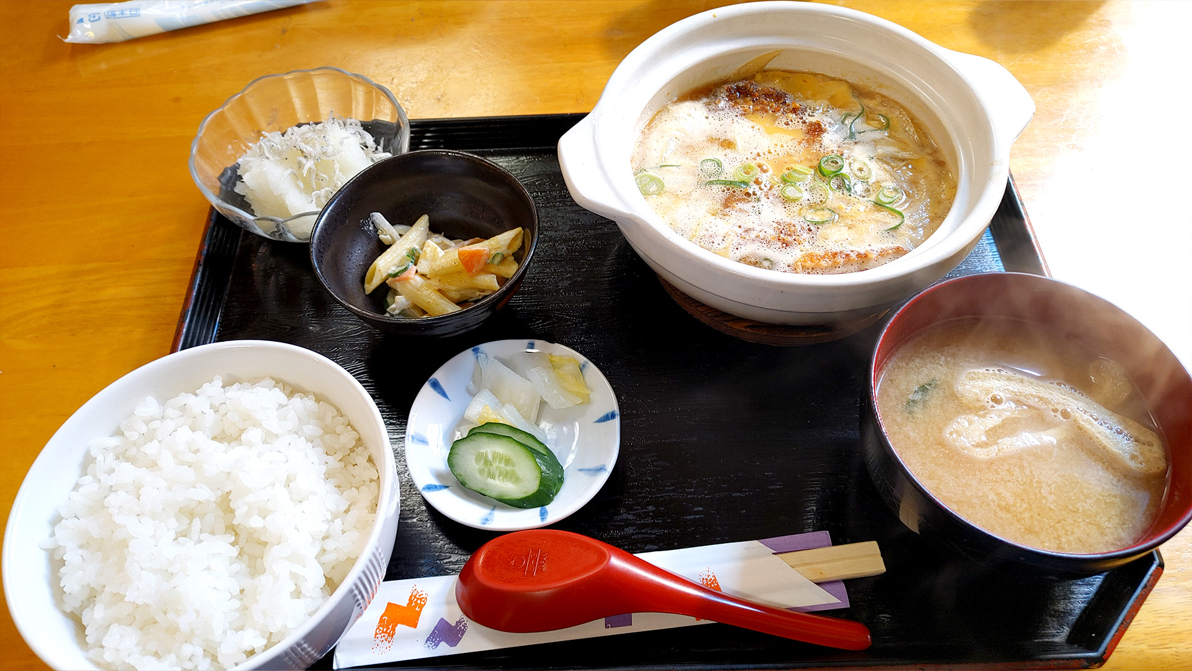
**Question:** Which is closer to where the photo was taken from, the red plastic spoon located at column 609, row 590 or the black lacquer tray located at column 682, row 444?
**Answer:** The red plastic spoon

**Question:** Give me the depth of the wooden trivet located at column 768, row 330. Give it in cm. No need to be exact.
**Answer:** 34 cm

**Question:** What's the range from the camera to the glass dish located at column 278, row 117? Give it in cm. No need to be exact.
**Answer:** 45 cm

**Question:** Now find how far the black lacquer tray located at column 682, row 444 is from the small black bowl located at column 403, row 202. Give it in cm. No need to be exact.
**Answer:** 18 cm

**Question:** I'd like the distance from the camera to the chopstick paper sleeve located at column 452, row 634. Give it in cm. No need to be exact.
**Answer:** 28 cm

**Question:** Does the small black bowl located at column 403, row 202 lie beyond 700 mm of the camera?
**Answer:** No

